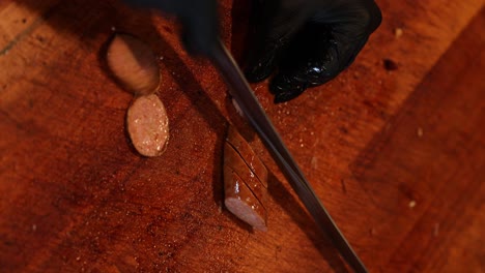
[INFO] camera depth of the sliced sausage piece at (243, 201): 530 mm
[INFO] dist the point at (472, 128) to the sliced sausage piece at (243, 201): 237 mm
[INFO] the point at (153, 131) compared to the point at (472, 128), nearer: the point at (153, 131)
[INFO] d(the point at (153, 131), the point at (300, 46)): 121 mm
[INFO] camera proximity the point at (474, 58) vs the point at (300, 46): the point at (300, 46)
